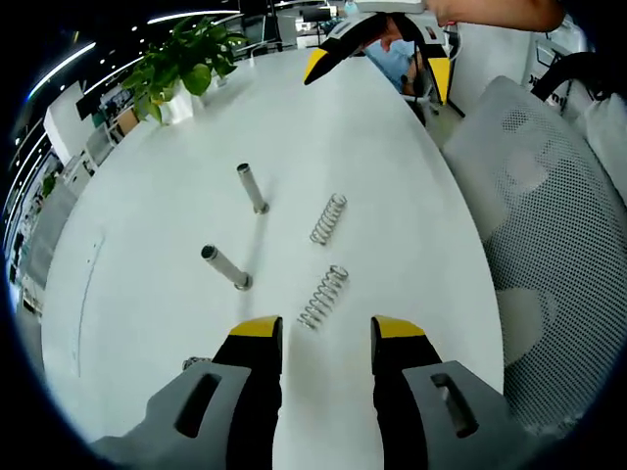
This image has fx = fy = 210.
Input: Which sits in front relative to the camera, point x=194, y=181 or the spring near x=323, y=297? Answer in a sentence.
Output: Looking at point x=194, y=181 and the spring near x=323, y=297, what sits nearer the lens is the spring near x=323, y=297.
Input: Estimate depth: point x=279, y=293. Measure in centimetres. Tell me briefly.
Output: From the lens, point x=279, y=293 is about 16 centimetres away.
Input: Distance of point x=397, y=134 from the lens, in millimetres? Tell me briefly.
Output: The distance between the lens and point x=397, y=134 is 276 millimetres.
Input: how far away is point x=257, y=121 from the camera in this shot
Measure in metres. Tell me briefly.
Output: Measured from the camera, point x=257, y=121 is 0.34 metres away.
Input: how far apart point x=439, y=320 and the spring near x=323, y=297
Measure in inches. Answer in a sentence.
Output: Taking depth into account, point x=439, y=320 and the spring near x=323, y=297 are 4 inches apart.
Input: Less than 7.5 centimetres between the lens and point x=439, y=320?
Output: No.
